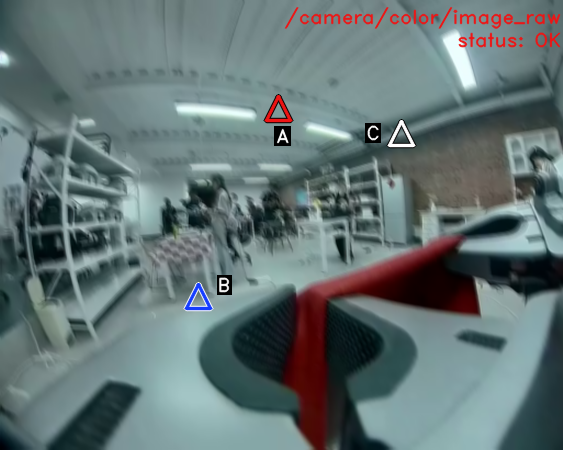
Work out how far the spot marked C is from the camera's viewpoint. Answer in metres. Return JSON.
{"value_m": 2.92}
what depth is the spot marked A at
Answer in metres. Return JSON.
{"value_m": 2.75}
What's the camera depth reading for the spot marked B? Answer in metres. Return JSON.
{"value_m": 2.19}
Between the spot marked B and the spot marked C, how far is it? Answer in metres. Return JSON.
{"value_m": 5.09}
